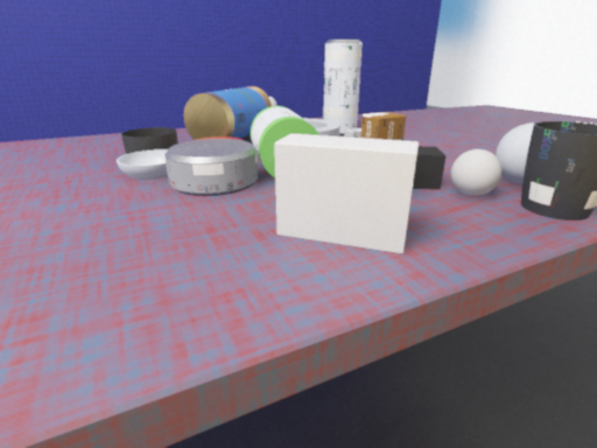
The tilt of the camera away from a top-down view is 65 degrees.
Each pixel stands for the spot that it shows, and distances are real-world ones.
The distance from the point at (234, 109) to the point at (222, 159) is 19.5 cm.
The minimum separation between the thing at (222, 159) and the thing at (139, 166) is 0.4 cm.
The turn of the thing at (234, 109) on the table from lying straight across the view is 68 degrees.
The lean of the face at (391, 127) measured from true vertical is 0 degrees.
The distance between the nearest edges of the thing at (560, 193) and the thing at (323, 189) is 11.1 cm.
